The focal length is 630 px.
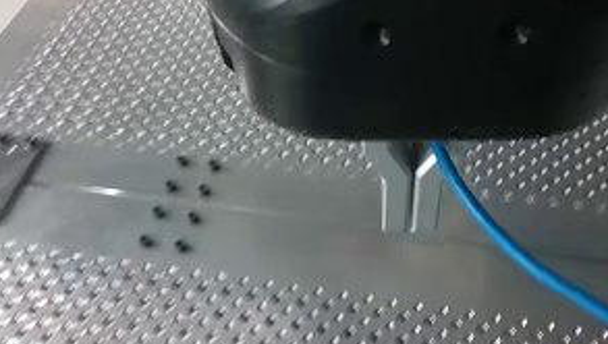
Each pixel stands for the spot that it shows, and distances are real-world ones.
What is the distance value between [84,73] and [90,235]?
0.692ft

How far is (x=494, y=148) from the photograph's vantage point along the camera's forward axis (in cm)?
58.2

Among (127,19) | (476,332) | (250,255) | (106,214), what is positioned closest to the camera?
(476,332)

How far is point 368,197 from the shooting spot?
55.2 cm

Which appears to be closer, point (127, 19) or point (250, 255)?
point (250, 255)

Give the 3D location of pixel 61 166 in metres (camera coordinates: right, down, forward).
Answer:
(-0.218, -0.004, 0.594)

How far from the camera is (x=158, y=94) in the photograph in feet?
2.141

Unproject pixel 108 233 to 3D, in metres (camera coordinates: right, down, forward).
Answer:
(-0.162, 0.051, 0.542)

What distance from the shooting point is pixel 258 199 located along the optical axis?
1.828 feet

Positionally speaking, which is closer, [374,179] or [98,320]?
[98,320]

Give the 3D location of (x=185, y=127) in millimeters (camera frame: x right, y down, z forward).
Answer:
(-113, -42, 620)

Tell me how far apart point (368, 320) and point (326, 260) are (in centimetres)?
6.3

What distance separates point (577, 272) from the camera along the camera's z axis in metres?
0.490

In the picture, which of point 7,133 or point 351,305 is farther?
point 7,133

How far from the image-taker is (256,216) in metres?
0.544

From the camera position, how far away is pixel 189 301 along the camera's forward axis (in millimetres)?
495

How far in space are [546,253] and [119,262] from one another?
34.9 cm

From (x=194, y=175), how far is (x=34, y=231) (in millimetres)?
137

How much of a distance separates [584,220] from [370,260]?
189 mm

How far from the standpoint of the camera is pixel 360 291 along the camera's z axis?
0.491 m

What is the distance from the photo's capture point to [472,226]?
525 mm

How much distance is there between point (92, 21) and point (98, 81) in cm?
10.5

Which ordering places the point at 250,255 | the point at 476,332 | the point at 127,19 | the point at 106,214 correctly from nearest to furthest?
the point at 476,332 → the point at 250,255 → the point at 106,214 → the point at 127,19
